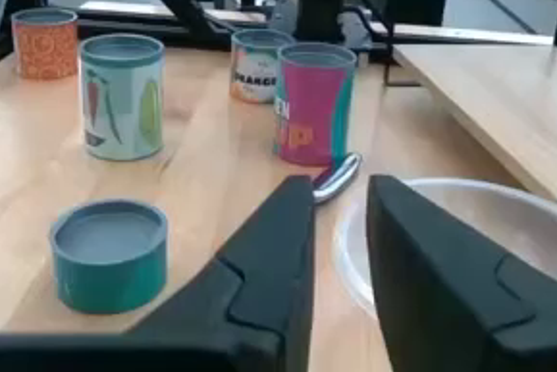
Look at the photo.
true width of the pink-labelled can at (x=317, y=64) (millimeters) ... 58
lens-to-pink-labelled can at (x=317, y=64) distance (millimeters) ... 517
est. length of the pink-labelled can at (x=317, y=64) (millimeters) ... 103
